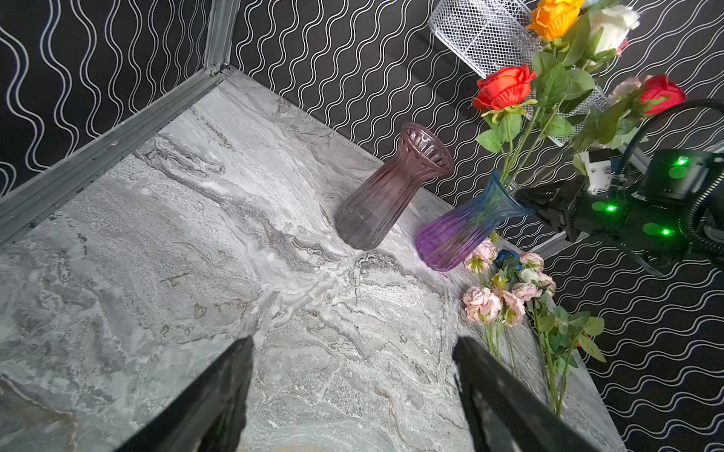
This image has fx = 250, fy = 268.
1. Which one's closer to the fingers, the dark vase at (368, 214) or the red rose at (506, 87)?
[A] the dark vase
[B] the red rose
A
